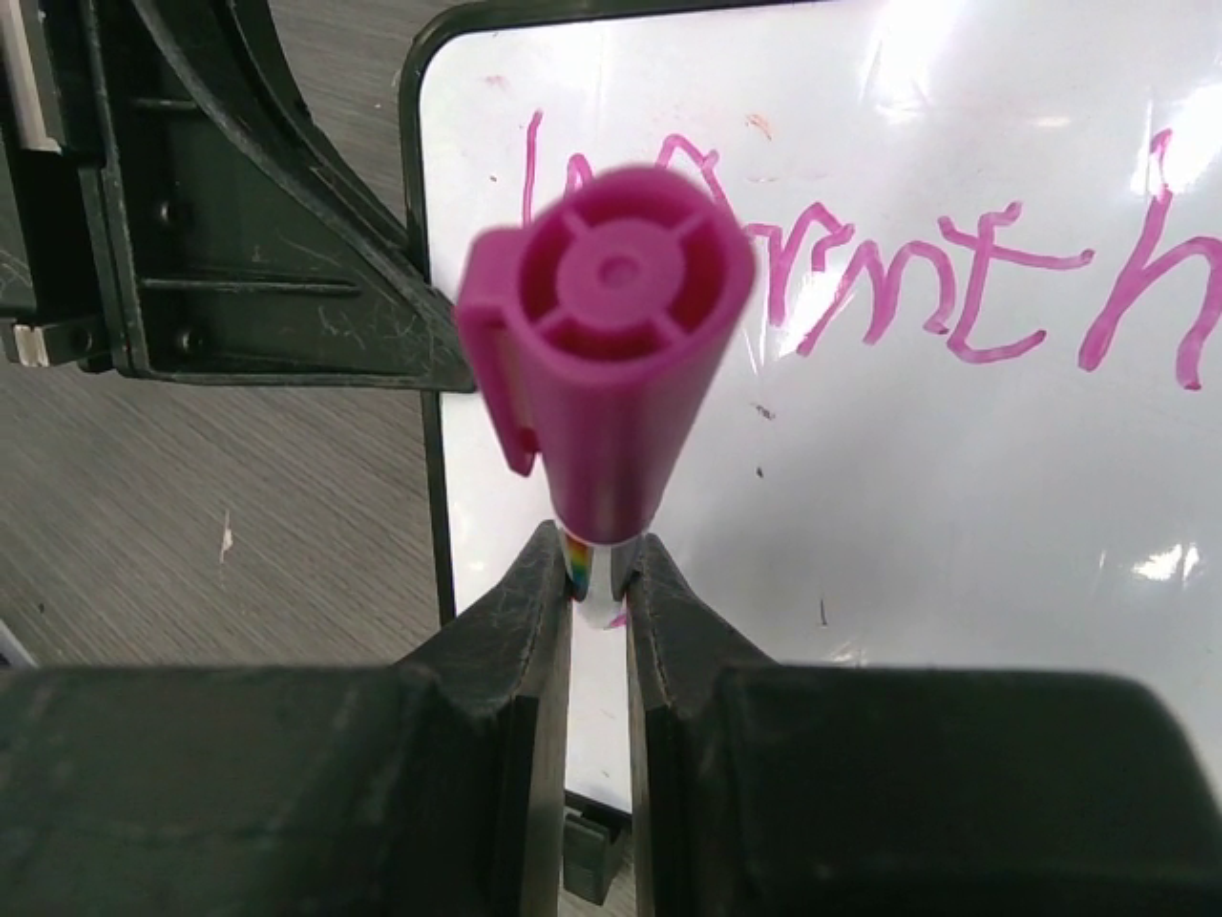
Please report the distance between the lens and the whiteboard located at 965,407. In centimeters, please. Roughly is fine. 14 cm
